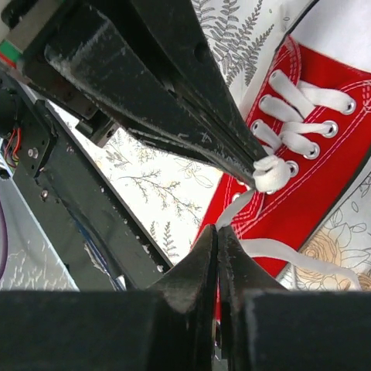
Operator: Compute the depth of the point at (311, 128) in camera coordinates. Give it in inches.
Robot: 7.9
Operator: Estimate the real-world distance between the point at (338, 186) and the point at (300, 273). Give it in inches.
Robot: 3.1
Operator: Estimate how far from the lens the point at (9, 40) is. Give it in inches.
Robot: 4.2
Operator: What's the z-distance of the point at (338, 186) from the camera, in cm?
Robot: 20.1
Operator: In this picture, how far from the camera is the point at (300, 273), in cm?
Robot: 24.3
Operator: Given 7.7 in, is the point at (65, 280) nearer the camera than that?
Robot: no
